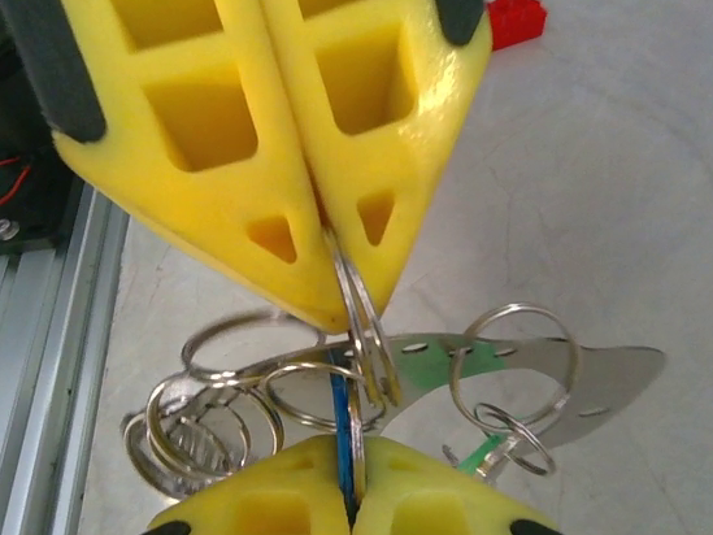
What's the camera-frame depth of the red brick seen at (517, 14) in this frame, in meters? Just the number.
0.37
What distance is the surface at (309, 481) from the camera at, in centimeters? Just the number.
7
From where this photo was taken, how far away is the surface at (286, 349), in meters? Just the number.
0.26
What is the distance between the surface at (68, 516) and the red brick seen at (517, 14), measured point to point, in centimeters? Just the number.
41
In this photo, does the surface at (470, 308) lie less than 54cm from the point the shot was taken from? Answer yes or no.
yes
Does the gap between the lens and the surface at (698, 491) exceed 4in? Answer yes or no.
yes
